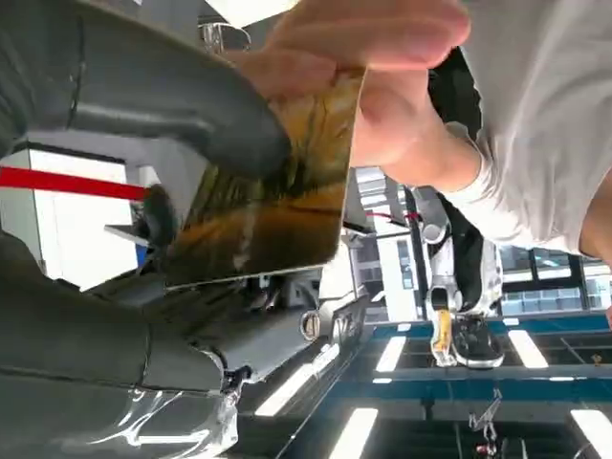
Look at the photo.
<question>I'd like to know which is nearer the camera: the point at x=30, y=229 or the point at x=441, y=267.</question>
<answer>point at x=441, y=267</answer>
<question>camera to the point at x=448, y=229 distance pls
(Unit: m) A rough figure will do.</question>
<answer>1.7</answer>
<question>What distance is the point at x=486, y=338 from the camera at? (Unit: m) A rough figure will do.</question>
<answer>1.9</answer>
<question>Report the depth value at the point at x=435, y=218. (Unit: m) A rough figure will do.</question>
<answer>1.7</answer>
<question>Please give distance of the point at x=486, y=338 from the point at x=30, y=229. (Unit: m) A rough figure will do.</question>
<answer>2.9</answer>
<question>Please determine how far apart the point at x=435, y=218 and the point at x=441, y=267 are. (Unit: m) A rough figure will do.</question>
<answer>0.2</answer>
